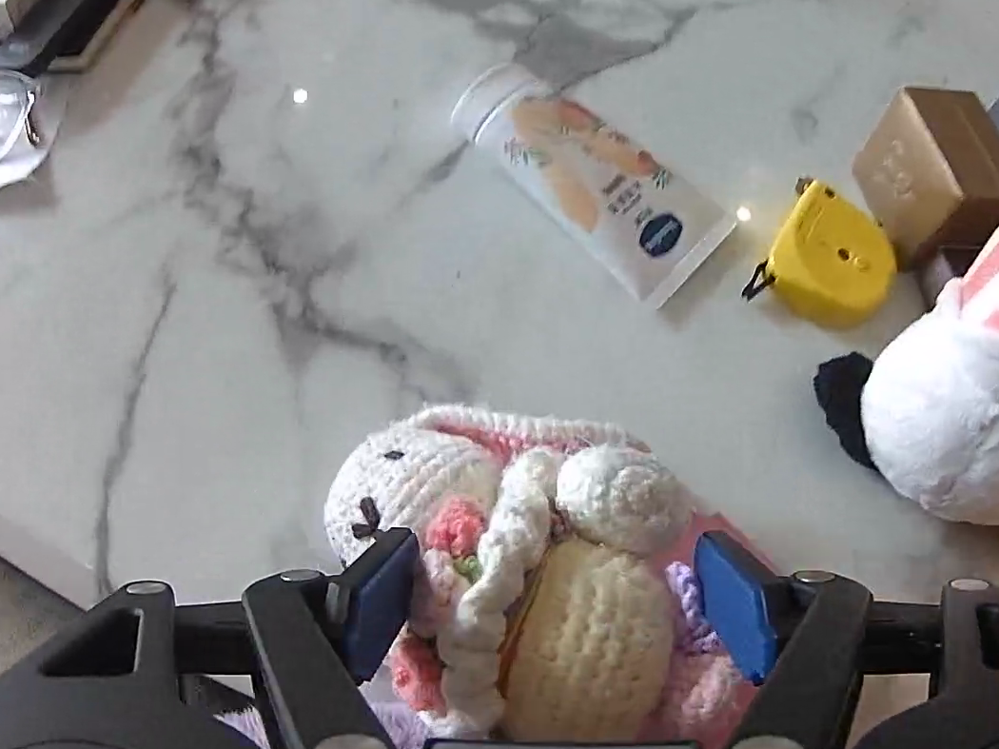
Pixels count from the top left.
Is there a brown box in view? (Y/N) Y.
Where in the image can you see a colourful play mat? I can't tell, because I don't see any colourful play mat.
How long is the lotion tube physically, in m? Approximately 0.116 meters.
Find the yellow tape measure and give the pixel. [835, 256]
